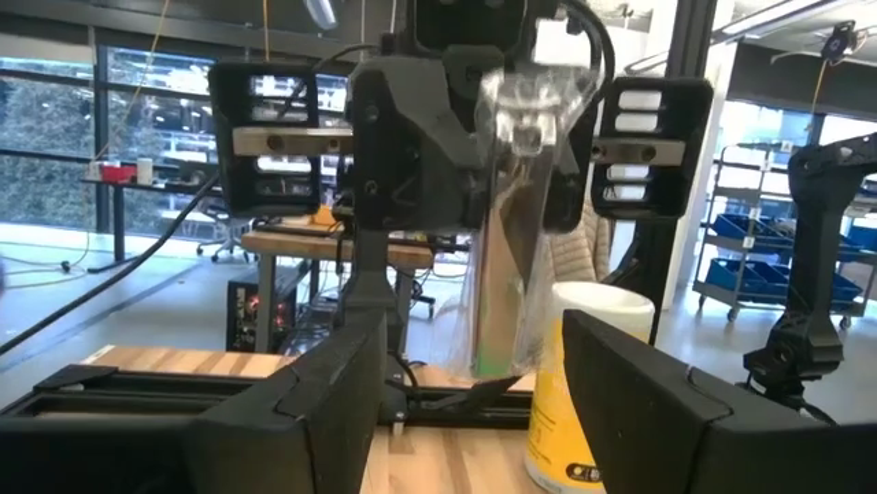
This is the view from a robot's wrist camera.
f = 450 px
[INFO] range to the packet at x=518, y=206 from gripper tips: 3.1 cm
